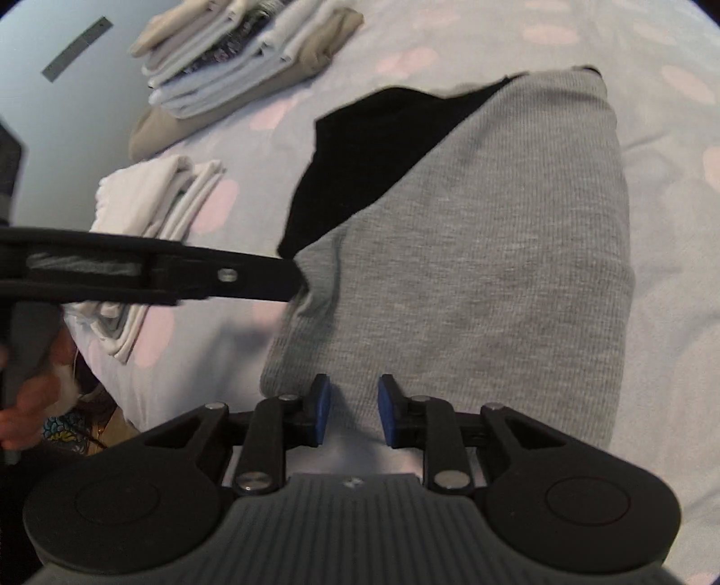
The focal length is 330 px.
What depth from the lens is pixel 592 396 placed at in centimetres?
10.4

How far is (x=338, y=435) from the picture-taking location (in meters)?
0.16

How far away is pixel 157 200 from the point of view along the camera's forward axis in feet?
1.04

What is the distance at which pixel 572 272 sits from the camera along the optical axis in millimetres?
128

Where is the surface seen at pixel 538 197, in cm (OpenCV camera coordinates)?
(9.3, -5.5, 14.7)

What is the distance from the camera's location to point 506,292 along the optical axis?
13.3 centimetres

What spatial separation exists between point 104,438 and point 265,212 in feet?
4.71

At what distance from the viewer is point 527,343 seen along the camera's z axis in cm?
12.3

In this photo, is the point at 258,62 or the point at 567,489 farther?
the point at 258,62

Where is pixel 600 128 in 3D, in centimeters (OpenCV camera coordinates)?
(14.4, -10.3, 13.8)

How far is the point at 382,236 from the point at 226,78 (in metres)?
0.39

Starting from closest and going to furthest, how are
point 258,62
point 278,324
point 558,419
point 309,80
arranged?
point 558,419 < point 278,324 < point 258,62 < point 309,80

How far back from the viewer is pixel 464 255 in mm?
149

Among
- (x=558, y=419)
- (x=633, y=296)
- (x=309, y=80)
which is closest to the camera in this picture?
(x=558, y=419)

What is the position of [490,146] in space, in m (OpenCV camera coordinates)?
(0.078, -0.091, 0.169)

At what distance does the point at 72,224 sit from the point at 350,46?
1.37m

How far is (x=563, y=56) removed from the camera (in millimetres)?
225

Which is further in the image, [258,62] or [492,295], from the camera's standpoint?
[258,62]

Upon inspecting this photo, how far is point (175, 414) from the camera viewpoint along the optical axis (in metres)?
0.24

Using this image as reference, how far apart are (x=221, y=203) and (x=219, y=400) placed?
0.693ft

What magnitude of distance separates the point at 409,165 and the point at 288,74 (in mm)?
314

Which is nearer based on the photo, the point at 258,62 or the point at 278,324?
the point at 278,324

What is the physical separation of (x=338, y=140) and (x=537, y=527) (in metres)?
0.24
